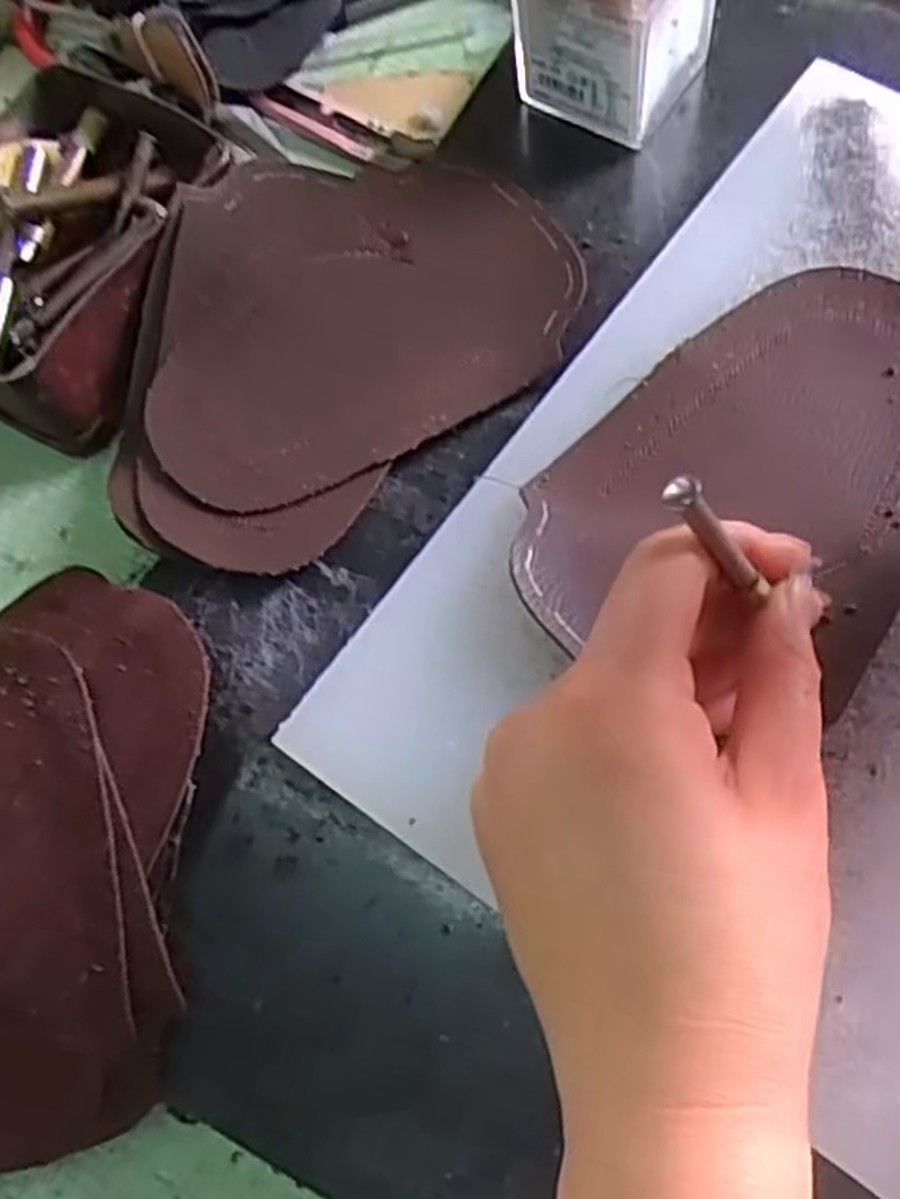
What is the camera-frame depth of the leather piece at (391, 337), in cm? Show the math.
Edges: (163, 312), (579, 309)
Actual span across the view ≈ 14.5 cm
Span in pixels = √((579 - 163)² + (312 - 309)²) = 416 px
Focal length ≈ 870 px
Distance = focal length × actual span / span in pixels = 870 × 14.5 / 416 = 30.3 cm
